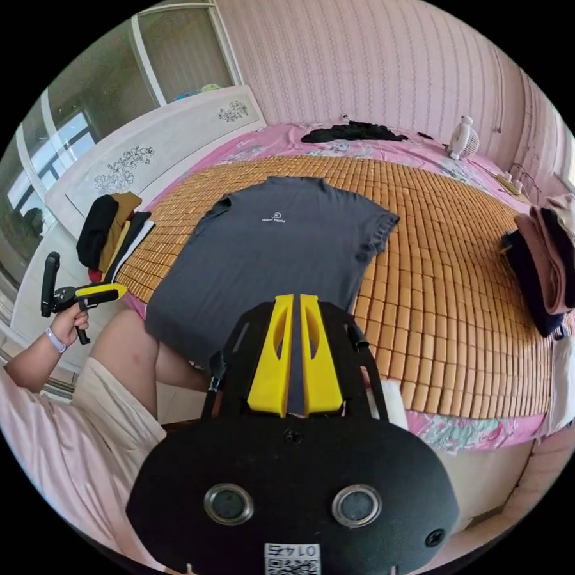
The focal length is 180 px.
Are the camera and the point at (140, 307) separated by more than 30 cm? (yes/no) yes
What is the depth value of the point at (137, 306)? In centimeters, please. Approximately 43.5 cm.
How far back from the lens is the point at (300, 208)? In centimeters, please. Estimated at 47.8 cm.
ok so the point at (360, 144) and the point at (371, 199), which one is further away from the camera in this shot The point at (360, 144) lies farther out.
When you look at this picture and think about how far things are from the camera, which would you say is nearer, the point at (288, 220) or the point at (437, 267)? Going with the point at (437, 267).
